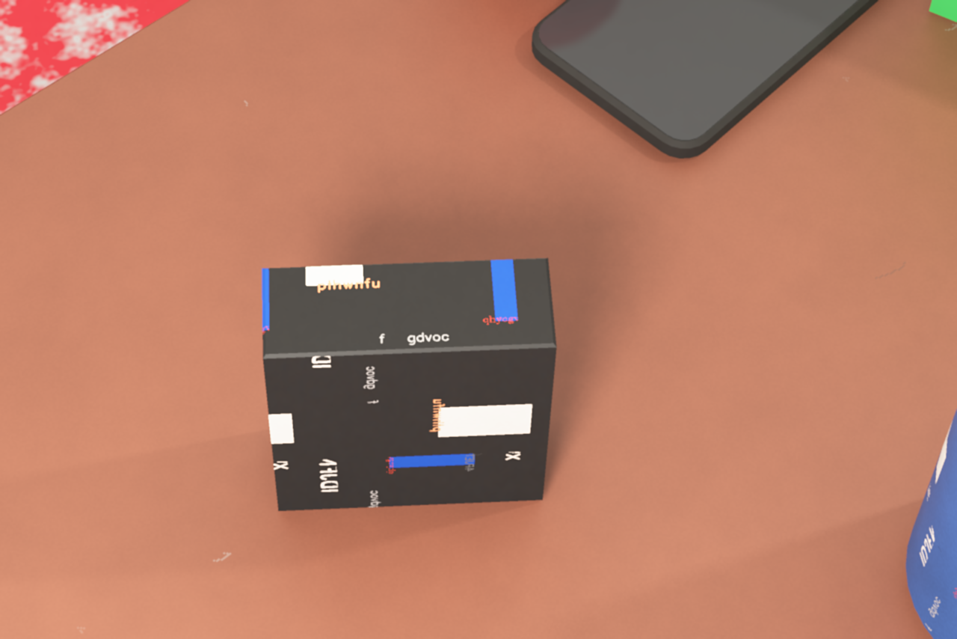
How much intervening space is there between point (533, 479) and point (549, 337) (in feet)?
0.221

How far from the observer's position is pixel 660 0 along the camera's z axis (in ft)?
2.440

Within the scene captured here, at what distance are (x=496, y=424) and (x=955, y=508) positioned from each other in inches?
4.80

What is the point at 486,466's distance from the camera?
0.630 meters

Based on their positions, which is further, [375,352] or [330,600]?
[330,600]

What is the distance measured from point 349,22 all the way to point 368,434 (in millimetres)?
186

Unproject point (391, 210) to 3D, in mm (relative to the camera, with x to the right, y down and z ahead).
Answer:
(-27, -33, 704)

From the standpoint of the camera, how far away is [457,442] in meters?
0.618

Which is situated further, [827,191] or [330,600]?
[827,191]

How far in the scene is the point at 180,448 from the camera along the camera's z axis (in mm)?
655

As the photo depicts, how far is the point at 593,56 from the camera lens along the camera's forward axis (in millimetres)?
730

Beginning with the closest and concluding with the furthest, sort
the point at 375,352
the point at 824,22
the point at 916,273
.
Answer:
the point at 375,352, the point at 916,273, the point at 824,22

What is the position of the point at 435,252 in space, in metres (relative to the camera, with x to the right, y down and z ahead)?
(-0.013, -0.020, 0.696)

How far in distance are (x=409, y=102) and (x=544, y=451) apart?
15.3 centimetres

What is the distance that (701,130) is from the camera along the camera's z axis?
714 millimetres

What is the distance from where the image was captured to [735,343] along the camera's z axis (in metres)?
0.679

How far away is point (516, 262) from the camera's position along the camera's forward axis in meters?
0.596
